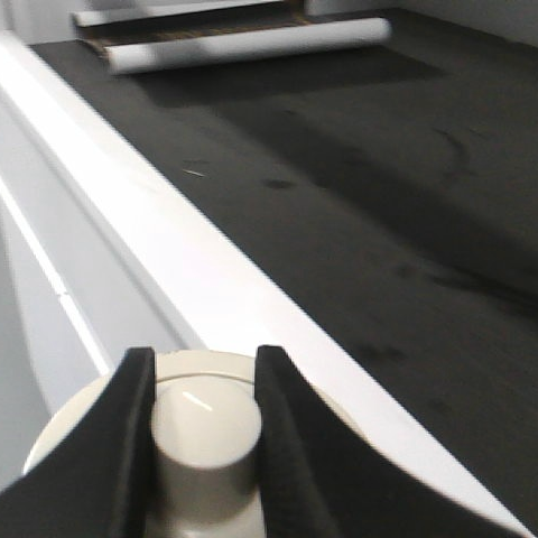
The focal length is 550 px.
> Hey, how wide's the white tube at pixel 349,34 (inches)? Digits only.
1.4
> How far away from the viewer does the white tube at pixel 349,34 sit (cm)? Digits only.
79.3
